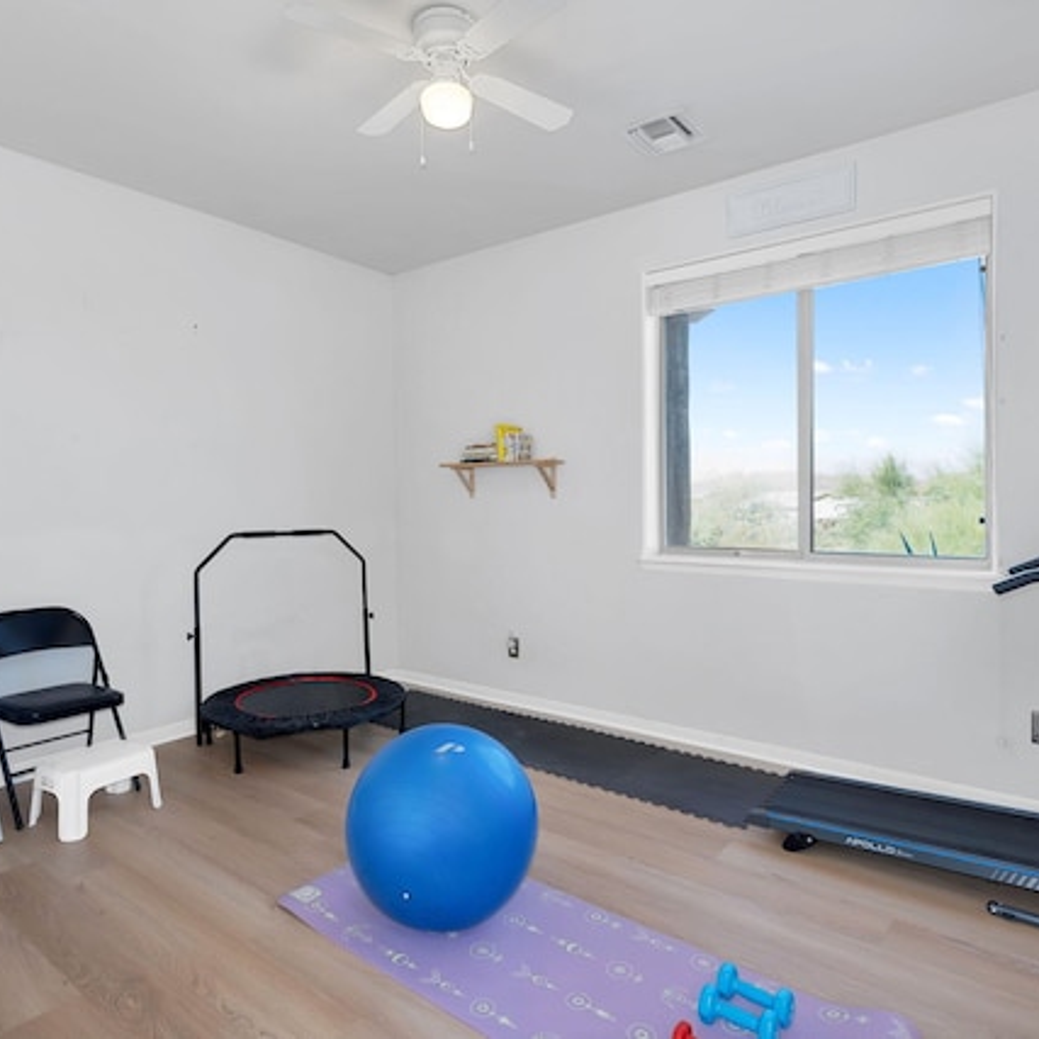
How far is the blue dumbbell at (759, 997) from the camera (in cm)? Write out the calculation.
Opposite edges: (715, 977), (794, 1013)
Actual size ≈ 19.2 cm
Size in the image = √((794 − 715)² + (1013 − 977)²) = 87 px
Focal length ≈ 760 px
Depth = focal length × actual size / size in the image = 760 × 19.2 / 87 = 167.7 cm
